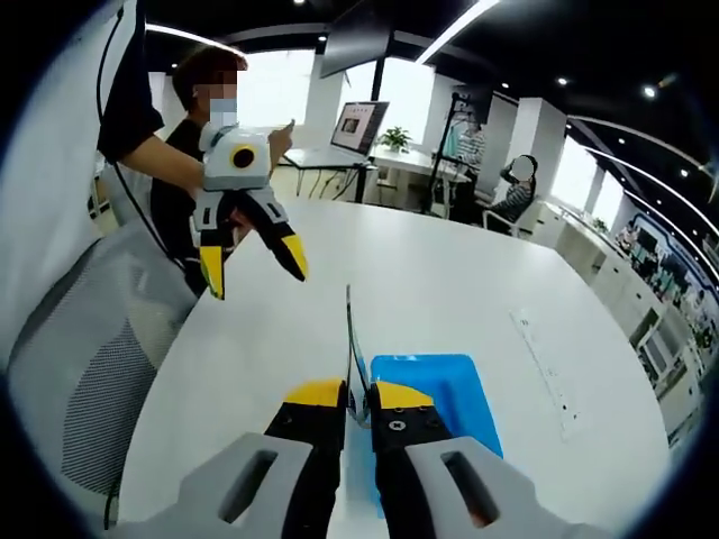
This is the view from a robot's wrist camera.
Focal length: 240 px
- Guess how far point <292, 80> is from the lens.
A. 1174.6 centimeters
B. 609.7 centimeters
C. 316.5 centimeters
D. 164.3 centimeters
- C. 316.5 centimeters
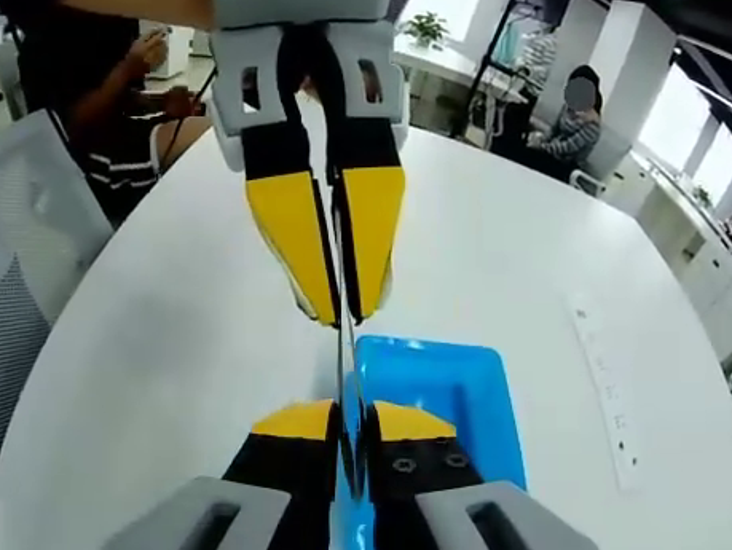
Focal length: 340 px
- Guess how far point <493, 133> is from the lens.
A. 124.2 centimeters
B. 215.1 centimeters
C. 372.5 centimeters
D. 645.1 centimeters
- B. 215.1 centimeters
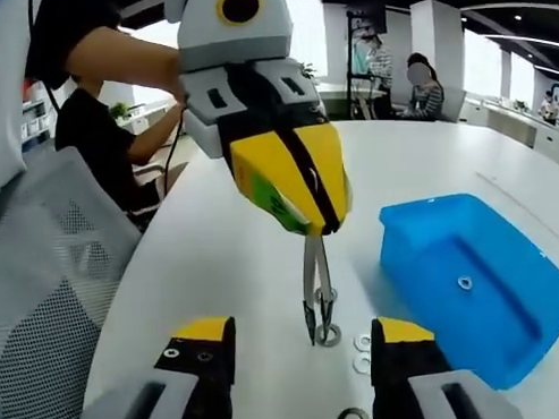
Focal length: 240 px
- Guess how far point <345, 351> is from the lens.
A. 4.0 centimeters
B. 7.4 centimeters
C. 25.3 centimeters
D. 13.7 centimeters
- D. 13.7 centimeters
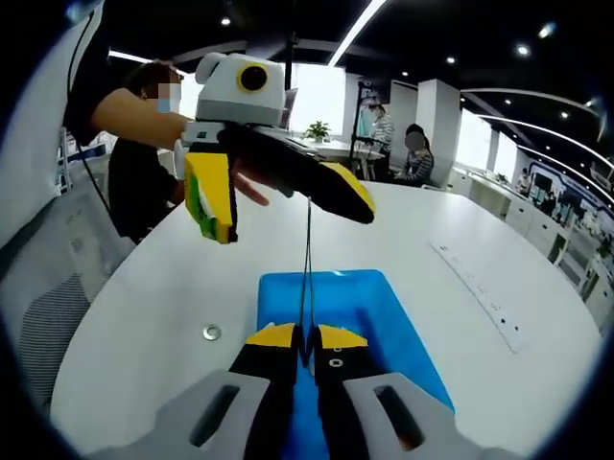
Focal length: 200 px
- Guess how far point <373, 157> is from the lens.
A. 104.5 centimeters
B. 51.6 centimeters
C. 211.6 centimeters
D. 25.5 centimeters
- C. 211.6 centimeters
